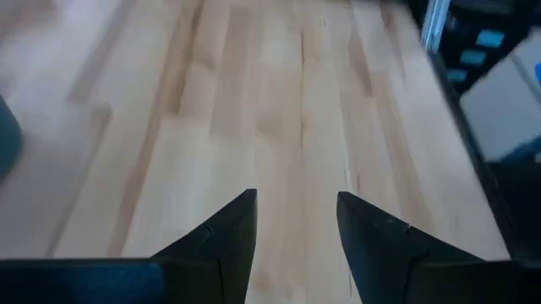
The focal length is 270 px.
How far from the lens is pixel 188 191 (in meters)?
0.220

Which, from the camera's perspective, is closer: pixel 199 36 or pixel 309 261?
pixel 309 261

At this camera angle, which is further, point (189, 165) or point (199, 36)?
point (199, 36)

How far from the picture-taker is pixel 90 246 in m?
0.188

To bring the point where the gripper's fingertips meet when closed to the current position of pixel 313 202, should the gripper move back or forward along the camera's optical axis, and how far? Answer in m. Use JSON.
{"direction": "forward", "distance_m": 0.124}

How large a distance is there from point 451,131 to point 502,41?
0.333 m

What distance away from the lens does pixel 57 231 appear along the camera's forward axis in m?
0.189

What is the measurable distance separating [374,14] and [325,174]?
0.297m

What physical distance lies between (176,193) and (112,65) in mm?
159

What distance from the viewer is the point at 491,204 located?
26.2cm

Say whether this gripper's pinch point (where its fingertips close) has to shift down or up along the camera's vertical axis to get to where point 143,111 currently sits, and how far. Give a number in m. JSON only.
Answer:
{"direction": "up", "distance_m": 0.060}

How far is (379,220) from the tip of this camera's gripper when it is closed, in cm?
3.8

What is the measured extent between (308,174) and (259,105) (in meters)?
0.087

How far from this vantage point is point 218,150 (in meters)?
0.244

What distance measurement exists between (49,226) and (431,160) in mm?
334

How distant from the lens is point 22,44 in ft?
0.879

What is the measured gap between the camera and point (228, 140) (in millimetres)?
251

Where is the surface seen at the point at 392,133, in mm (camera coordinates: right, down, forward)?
(127, -23, 290)

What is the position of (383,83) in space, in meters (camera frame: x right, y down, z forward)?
(0.133, -0.087, 0.330)

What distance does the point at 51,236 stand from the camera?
187 millimetres

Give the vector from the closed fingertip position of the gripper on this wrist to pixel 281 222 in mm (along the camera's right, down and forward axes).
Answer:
(-4, 35, 110)

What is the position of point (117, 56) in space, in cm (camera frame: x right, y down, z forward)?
(-16.0, -10.2, 28.1)

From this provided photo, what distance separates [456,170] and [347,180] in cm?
12.2

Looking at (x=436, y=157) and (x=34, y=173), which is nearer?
(x=34, y=173)

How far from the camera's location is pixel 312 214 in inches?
8.95
